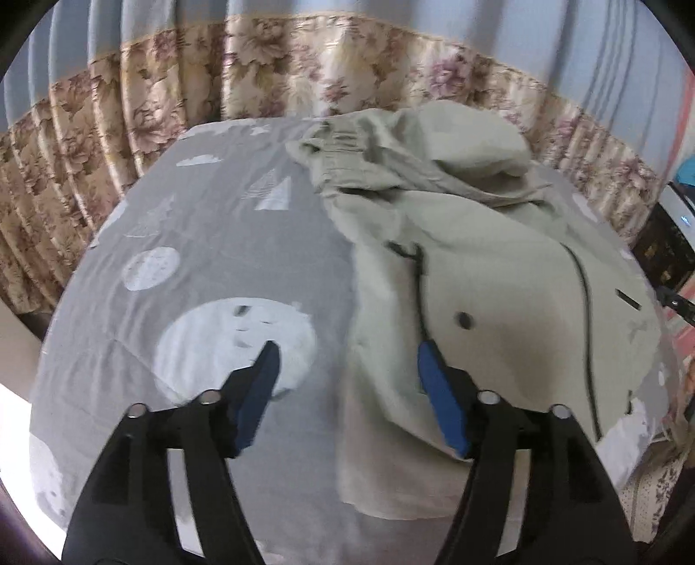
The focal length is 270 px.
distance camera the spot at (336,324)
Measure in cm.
19.0 centimeters.

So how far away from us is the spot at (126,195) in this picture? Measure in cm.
27.1 centimeters.

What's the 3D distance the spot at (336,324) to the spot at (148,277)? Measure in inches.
6.9 inches.

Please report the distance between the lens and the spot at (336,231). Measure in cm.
25.4 centimeters.

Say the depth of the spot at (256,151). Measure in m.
0.357 meters.

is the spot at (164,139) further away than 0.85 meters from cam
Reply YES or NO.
NO.

